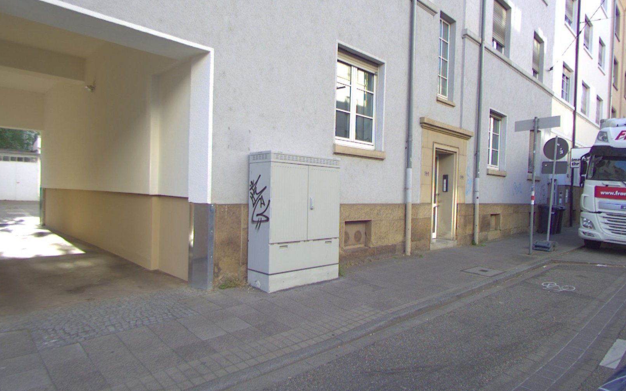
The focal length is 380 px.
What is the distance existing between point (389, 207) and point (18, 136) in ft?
136

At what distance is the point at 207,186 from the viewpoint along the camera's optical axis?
5.09 metres

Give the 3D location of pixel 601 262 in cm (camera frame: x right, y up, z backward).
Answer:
(646, -145, -879)

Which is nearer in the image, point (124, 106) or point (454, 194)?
point (124, 106)

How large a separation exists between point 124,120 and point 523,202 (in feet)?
42.3

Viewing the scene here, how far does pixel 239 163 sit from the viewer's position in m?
5.40

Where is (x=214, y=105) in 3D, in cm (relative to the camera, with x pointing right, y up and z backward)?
(-131, 115, -507)

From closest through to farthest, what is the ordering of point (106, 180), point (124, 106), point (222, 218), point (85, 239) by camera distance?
point (222, 218) → point (124, 106) → point (106, 180) → point (85, 239)

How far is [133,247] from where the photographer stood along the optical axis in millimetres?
6851

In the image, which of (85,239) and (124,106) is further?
(85,239)

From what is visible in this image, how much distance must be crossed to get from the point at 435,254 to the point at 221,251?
17.1 feet

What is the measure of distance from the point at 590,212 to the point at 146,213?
11541mm

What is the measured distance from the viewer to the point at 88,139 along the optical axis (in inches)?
339

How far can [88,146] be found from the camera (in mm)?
8629

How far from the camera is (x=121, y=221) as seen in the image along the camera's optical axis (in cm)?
728

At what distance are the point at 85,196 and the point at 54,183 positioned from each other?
123 inches

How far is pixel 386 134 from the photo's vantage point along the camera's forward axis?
780 cm

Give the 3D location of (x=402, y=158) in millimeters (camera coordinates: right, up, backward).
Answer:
(1907, 749, -8283)

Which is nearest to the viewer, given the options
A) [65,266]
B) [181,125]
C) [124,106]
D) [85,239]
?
[181,125]

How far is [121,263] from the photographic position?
21.3 feet

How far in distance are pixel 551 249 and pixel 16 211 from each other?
20.1 m

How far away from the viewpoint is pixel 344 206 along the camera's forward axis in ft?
22.8

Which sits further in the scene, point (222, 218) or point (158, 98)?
point (158, 98)
